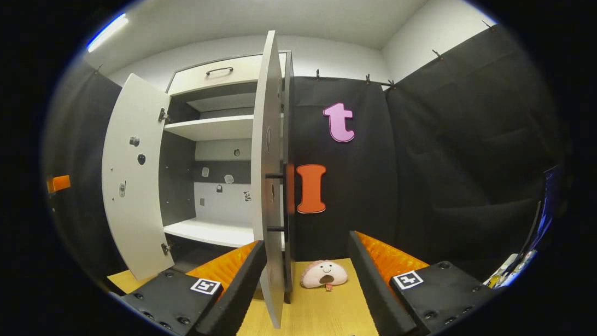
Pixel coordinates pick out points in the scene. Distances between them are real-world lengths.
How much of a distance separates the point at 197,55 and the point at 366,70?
2.23 m

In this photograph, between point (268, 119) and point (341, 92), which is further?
point (341, 92)

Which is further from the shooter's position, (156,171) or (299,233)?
(299,233)

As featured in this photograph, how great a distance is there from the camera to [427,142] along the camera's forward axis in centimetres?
77.7

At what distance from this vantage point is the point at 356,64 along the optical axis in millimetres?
1692

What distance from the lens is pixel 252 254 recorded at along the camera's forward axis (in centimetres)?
12.0

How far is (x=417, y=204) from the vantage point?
809mm

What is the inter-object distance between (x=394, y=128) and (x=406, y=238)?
815 millimetres

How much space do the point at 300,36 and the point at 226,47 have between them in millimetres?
1025

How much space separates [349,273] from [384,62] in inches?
102.70

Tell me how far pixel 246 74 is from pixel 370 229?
1.10 m

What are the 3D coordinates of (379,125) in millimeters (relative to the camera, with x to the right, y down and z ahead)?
(520, -308, 1008)

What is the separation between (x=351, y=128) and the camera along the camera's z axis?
100.7cm

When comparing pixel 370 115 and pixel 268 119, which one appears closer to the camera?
pixel 268 119

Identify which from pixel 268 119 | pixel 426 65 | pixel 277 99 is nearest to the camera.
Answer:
pixel 268 119

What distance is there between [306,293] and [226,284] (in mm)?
755

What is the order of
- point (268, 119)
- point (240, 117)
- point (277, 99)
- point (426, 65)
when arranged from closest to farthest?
point (268, 119) < point (277, 99) < point (240, 117) < point (426, 65)

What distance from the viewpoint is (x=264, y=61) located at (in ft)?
0.90

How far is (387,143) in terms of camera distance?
992 millimetres

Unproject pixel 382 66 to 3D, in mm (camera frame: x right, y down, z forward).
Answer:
(1098, -1502, 1722)

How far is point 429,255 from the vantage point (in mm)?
629

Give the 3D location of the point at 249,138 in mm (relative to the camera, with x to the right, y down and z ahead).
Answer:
(-234, -158, 787)

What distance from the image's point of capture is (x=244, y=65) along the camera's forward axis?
54.9cm
